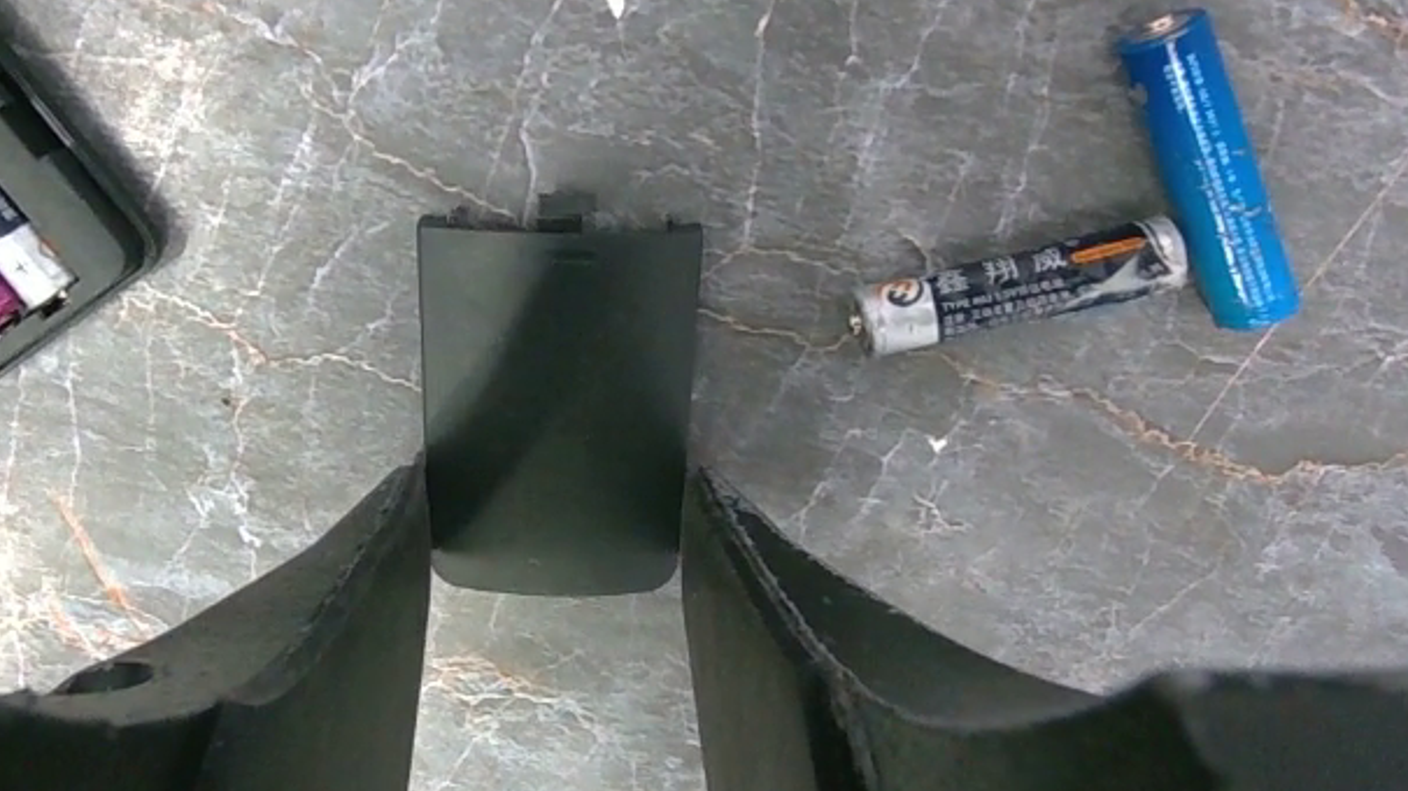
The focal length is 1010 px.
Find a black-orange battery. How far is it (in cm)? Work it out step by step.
Position in the image: (1125, 264)
Edges: (850, 328), (1183, 248)
Apparent size = sqrt((1183 - 850)^2 + (328 - 248)^2) = 342 px
Actual size ≈ 4.3 cm
Distance from the camera = focal length * actual size / apparent size = 1010 * 4.3 / 342 = 12.7 cm
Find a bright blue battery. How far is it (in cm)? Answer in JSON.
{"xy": [1171, 56], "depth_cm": 11.9}
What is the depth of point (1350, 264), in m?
0.138
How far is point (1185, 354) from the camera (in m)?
0.144
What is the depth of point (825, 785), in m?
0.061
